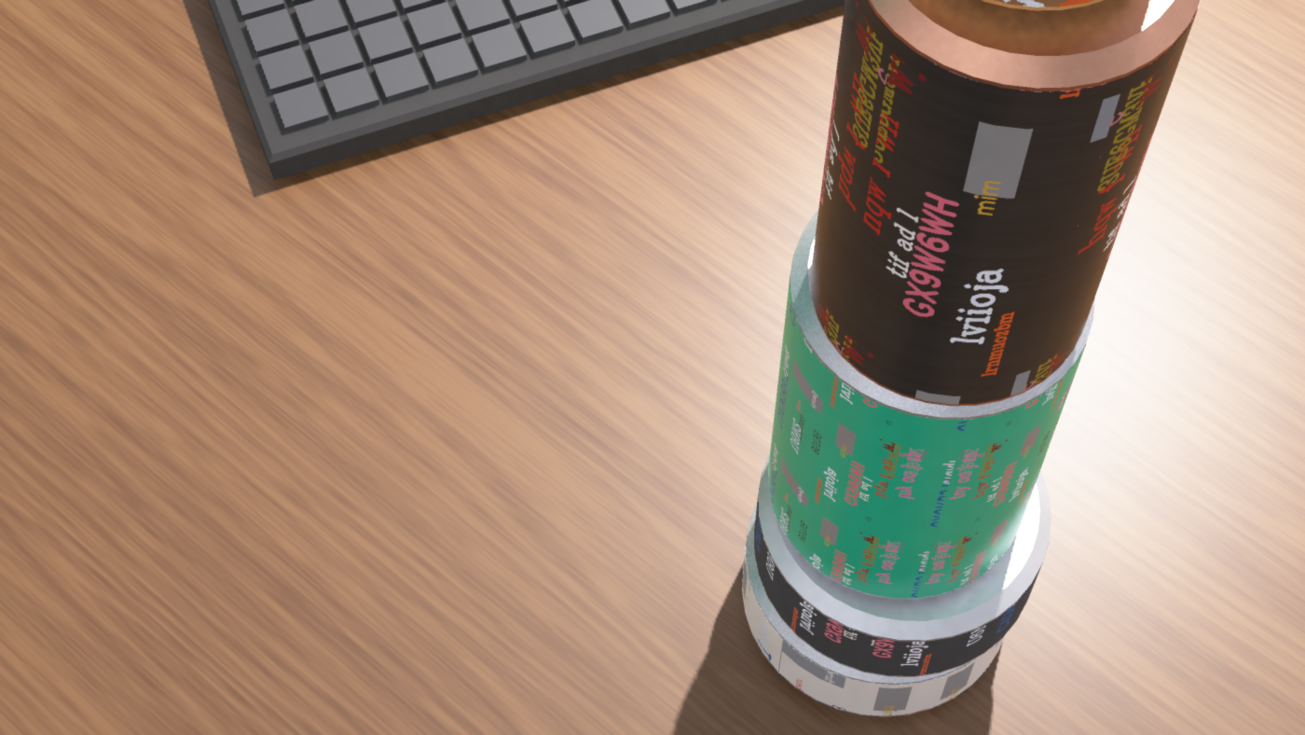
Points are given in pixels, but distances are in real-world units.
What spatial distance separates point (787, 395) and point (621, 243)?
0.21m

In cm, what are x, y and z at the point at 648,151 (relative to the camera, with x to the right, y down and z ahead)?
(-0.2, -7.9, 71.7)

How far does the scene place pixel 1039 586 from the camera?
62.7 cm

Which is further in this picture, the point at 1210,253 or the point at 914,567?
the point at 1210,253

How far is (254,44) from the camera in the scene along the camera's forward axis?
721mm

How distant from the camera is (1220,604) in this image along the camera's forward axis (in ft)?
2.05

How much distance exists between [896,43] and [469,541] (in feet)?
1.04

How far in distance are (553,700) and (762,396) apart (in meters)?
0.13

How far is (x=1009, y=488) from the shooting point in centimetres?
50.0

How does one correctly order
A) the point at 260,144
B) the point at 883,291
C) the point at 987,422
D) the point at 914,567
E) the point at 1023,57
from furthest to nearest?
the point at 260,144 → the point at 914,567 → the point at 987,422 → the point at 883,291 → the point at 1023,57

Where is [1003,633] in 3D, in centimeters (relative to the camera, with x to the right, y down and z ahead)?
(10.3, 7.8, 57.1)

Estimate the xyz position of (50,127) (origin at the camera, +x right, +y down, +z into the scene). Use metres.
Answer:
(-0.222, -0.089, 0.722)

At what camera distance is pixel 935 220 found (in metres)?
0.39

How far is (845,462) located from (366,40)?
0.31 meters

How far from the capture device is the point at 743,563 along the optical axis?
0.63 m

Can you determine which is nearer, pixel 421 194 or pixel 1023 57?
pixel 1023 57

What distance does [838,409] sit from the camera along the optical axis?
0.47 meters

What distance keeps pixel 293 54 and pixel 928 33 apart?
41.1cm

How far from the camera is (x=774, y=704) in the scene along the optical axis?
606mm

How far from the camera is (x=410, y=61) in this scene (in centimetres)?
71.7

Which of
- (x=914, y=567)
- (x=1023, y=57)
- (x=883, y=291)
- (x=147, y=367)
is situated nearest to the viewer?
(x=1023, y=57)

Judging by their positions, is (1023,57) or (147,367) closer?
(1023,57)

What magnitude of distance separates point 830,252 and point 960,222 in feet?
0.17
